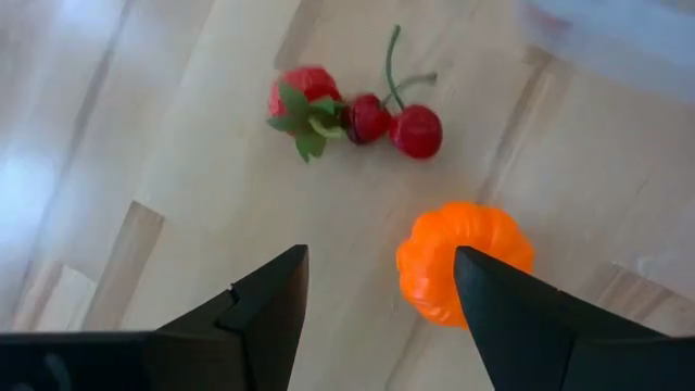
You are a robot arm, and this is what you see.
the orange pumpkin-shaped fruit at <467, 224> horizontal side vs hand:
right
